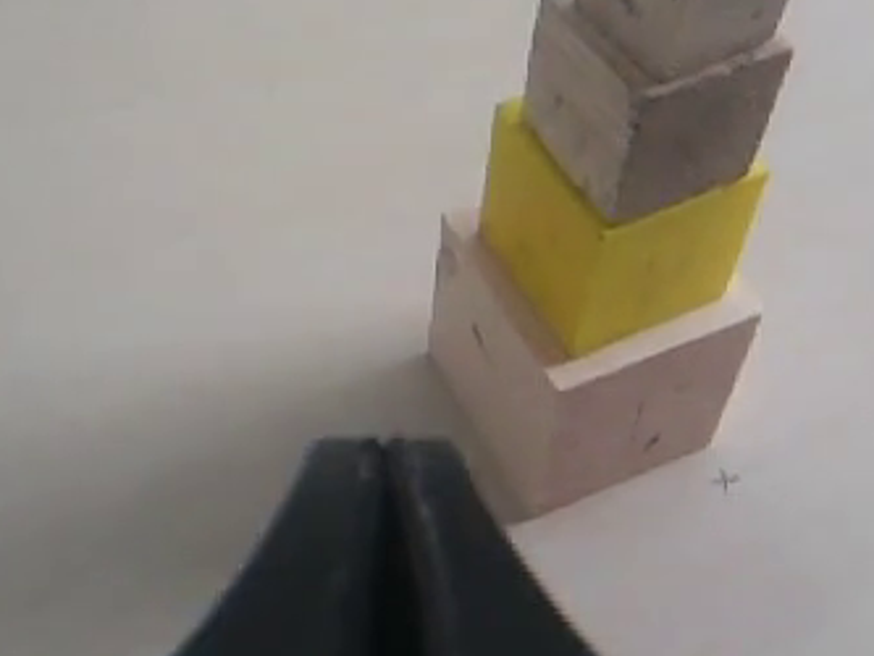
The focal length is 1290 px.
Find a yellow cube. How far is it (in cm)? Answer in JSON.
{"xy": [604, 282], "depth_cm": 38.0}
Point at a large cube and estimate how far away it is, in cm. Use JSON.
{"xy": [570, 426], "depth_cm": 41.6}
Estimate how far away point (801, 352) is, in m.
0.509
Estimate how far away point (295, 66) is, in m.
0.614
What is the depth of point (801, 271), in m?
0.539
